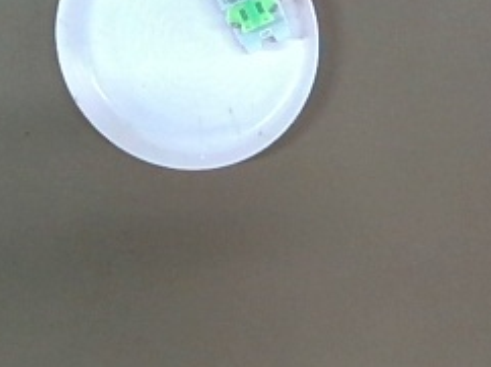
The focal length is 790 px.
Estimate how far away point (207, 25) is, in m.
0.561
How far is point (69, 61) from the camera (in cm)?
55.9
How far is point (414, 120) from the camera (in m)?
0.579
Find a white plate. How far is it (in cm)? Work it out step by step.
Location: (161, 76)
Opposite edges: (55, 38), (317, 38)
Apparent span = 317 - 55 = 262 px
True span ≈ 18.5 cm
Depth = focal length · true span / apparent span = 790 · 18.5 / 262 = 55.8 cm
